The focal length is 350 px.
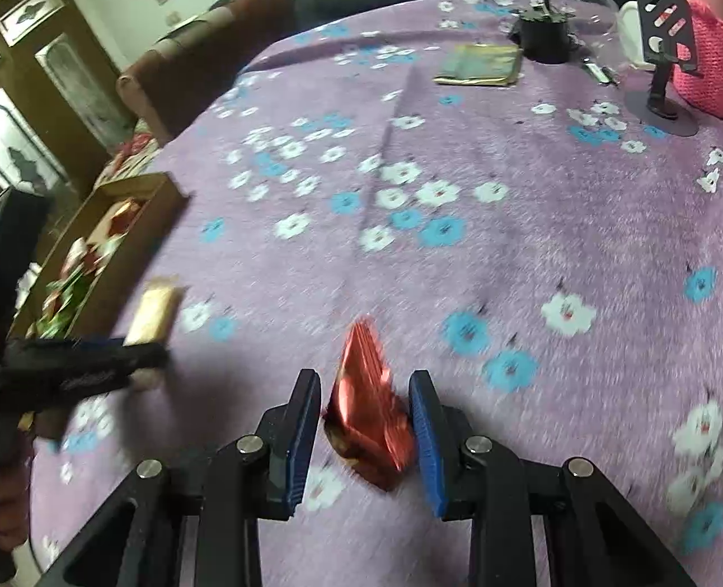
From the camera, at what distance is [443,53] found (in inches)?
13.30

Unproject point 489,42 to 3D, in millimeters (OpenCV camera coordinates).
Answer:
(157, -307, 319)

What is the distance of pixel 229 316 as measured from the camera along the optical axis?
0.212 meters

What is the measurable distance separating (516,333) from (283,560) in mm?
153

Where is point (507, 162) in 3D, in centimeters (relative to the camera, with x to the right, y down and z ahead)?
(9.8, -8.7, 20.5)

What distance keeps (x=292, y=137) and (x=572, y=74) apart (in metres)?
0.296

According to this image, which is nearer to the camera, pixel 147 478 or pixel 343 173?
pixel 147 478

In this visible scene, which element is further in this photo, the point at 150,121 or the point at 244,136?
the point at 150,121

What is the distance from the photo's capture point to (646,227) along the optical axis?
0.479ft

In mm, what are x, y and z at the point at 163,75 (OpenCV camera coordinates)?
(-764, -833, 965)

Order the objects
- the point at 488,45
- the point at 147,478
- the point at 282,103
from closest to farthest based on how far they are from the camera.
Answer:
1. the point at 147,478
2. the point at 488,45
3. the point at 282,103

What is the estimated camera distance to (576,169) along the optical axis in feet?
0.604

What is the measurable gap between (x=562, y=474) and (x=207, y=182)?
37.3 centimetres

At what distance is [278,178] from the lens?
27.7 centimetres

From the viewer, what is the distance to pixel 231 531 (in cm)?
4.9

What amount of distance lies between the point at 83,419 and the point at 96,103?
3332 millimetres

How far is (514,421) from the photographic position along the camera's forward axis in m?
0.128

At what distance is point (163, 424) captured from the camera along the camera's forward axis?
0.183 meters

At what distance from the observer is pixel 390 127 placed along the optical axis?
0.262 meters

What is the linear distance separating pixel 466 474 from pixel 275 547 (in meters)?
0.114

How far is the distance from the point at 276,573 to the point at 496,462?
0.126m

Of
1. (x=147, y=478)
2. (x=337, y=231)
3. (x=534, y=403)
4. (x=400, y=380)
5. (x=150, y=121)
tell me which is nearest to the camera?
(x=147, y=478)

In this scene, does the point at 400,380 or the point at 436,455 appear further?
the point at 400,380
